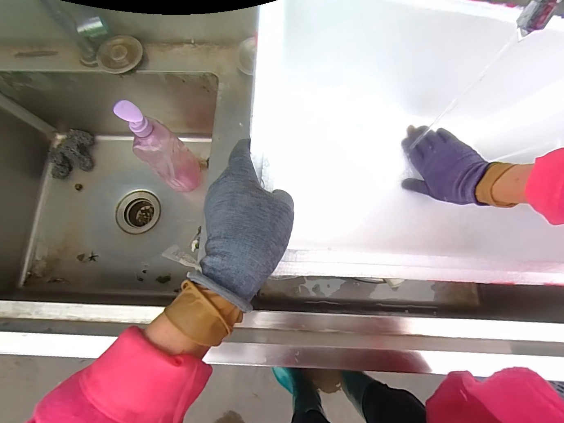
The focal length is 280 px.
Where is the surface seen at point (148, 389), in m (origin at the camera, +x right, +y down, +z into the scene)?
(-0.079, 0.105, 0.165)

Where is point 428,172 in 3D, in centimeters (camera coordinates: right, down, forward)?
(24.8, -6.5, 47.3)

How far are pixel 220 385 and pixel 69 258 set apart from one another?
28.85 inches

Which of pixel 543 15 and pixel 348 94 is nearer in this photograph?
pixel 543 15

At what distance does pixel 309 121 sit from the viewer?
48.5 cm

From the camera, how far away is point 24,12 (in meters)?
0.47

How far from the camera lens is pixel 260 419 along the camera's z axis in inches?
40.17

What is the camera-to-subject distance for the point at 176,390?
0.579 feet

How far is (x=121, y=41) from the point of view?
0.53 metres

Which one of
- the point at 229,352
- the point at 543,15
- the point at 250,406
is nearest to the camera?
the point at 543,15

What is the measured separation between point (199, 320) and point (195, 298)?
0.01 m

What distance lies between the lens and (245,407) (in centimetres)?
103.8

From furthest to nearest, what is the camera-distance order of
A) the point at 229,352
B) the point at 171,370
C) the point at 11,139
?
the point at 11,139 → the point at 229,352 → the point at 171,370

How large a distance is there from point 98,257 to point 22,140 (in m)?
0.36

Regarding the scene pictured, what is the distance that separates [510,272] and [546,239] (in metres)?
0.20

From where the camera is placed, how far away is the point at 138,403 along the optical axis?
163 mm

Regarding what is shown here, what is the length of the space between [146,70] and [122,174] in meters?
0.33

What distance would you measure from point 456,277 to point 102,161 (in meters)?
0.84

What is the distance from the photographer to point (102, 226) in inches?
28.87

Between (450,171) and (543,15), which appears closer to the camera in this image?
(543,15)

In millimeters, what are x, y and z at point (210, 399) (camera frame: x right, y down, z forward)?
(-269, 711, 1051)

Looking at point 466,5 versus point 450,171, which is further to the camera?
point 450,171

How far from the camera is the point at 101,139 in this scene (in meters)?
0.76
